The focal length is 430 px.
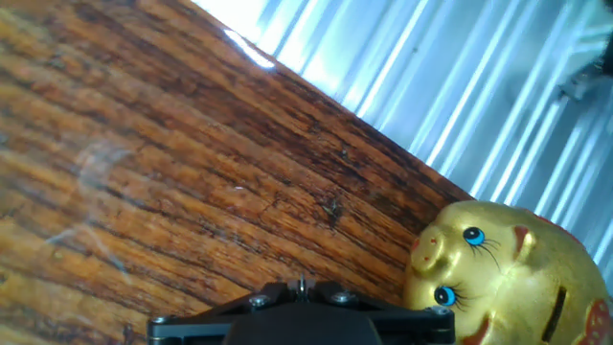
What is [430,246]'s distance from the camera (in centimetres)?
30.4

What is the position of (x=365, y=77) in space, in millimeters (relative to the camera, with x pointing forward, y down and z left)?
(351, -74, -45)

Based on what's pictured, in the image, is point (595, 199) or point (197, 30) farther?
point (595, 199)

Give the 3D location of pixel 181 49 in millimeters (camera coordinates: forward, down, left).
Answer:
(298, -82, 88)

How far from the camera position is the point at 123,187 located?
29.2cm

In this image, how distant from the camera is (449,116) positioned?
0.383m

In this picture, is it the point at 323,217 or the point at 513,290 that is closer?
the point at 513,290

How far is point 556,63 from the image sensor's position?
0.422m

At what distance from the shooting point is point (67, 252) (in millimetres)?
284

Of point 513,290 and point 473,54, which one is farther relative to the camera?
point 473,54

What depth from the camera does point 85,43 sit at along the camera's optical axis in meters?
0.277

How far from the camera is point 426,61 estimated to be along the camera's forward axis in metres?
0.370

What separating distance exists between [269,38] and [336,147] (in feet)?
0.318

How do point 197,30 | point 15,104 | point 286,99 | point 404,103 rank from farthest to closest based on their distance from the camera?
point 404,103, point 286,99, point 197,30, point 15,104

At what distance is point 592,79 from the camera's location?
0.420 metres

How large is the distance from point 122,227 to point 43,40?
127mm

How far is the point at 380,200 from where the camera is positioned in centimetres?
36.3

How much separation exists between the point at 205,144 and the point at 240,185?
40 mm

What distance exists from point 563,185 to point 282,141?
29.9 cm

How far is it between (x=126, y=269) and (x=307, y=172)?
146mm

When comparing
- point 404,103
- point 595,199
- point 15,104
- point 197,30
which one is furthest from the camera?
point 595,199

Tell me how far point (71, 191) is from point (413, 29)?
28.6 centimetres

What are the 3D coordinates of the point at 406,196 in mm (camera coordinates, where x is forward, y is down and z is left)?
(372, 24, -84)
